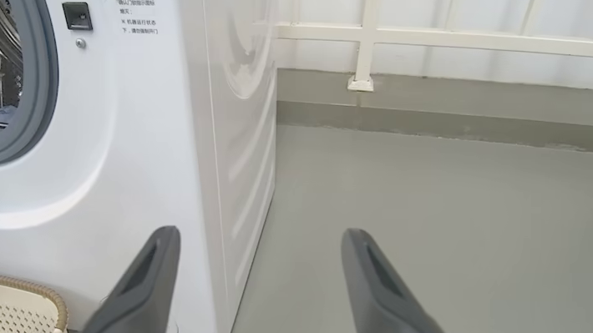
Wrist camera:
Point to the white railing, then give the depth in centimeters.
516,40, 104 centimeters
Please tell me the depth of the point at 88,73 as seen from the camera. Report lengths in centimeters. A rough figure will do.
34 centimeters
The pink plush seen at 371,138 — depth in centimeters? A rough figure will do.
not in frame
